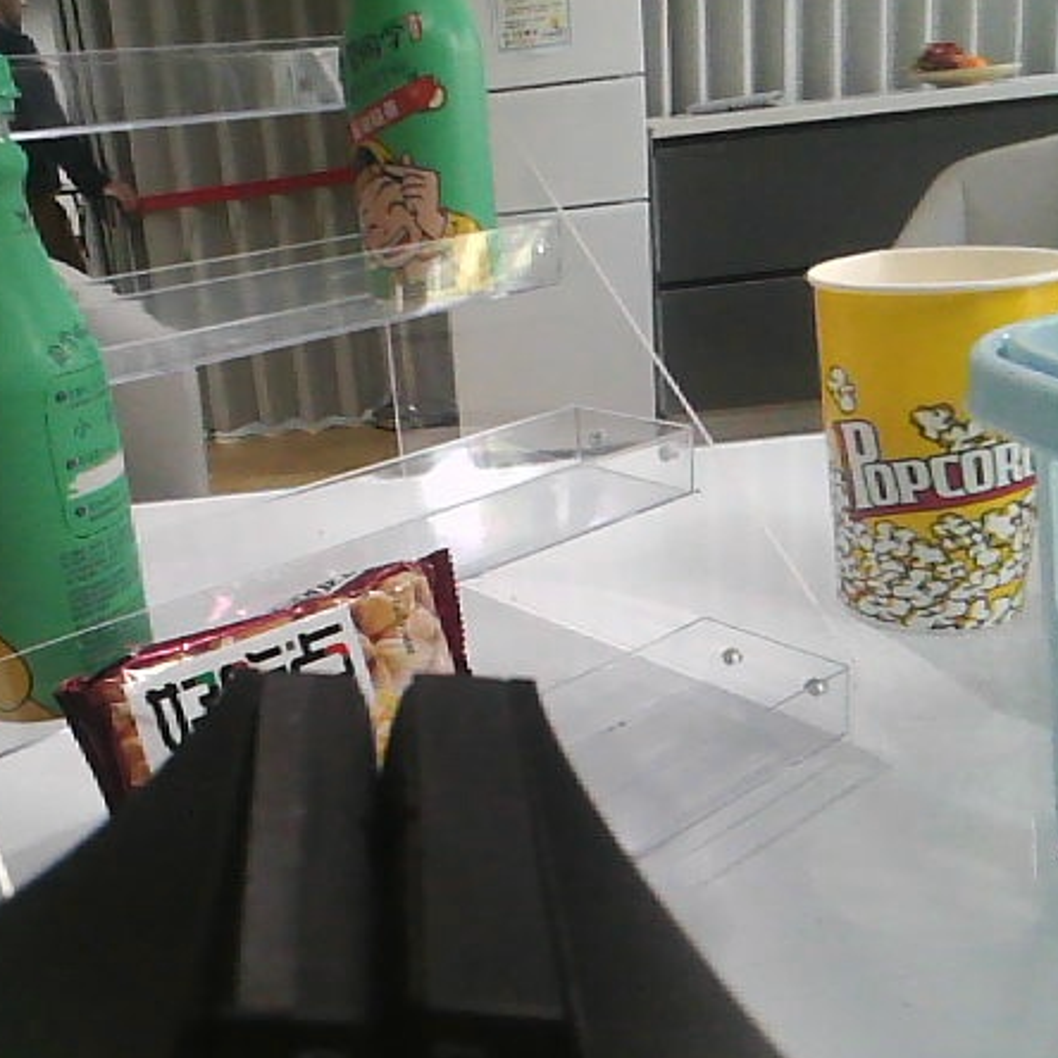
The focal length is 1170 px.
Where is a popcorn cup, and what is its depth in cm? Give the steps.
Location: (932, 489)
Edge pixels: (944, 249), (944, 630)
Span in pixels = 630 − 249 = 381 px
Actual span ≈ 19.4 cm
Depth = focal length × actual span ÷ span in pixels = 1170 × 19.4 ÷ 381 = 59.6 cm
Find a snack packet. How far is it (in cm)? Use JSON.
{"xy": [380, 625], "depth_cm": 38.8}
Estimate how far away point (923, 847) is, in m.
0.426
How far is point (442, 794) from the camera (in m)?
0.091
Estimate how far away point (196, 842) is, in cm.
8.4
